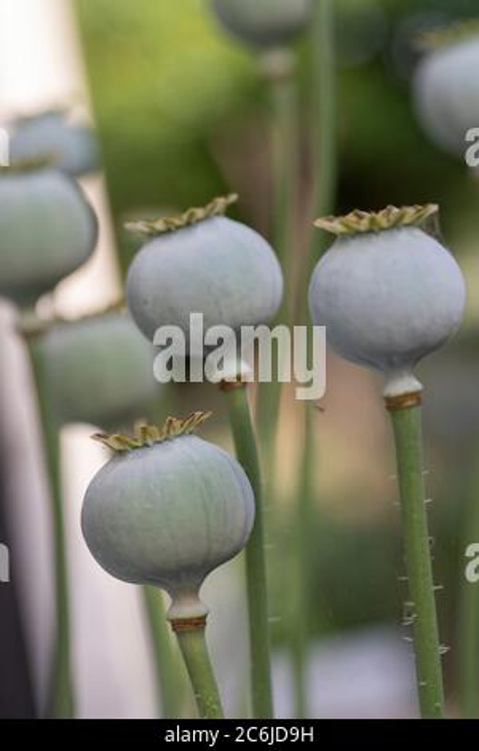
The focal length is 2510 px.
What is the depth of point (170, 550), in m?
0.63
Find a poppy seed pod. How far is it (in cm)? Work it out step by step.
Position in the image: (168, 512)
Edges: (166, 421), (171, 619)
Apparent size = √((171 − 166)² + (619 − 421)²) = 198 px
Real size ≈ 5.0 cm
Distance = focal length × real size ÷ apparent size = 2510 × 5.0 ÷ 198 = 63.4 cm
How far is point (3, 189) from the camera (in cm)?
79.9
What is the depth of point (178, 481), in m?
0.63
